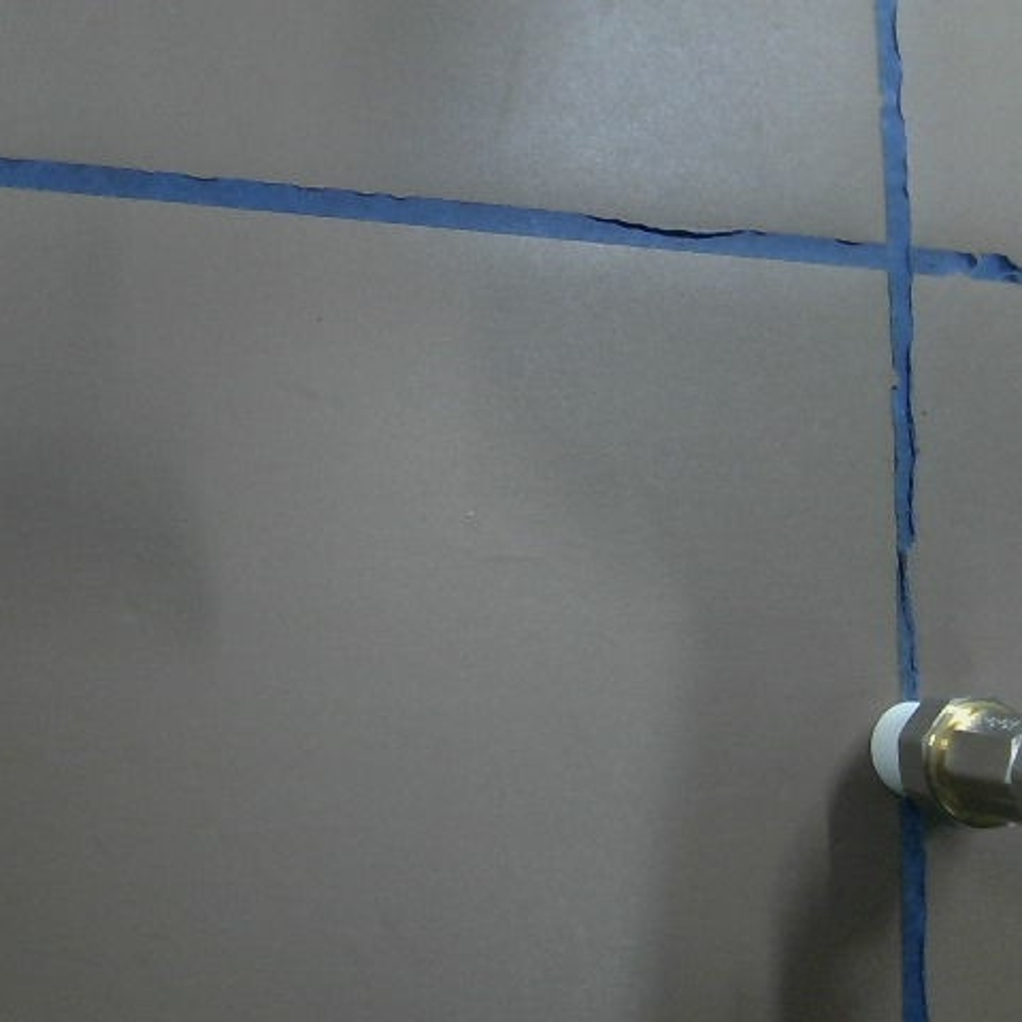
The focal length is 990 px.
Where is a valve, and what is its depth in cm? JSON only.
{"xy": [982, 763], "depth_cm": 28.4}
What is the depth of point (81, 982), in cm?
28.8
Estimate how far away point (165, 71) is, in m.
0.32
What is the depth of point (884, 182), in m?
0.36
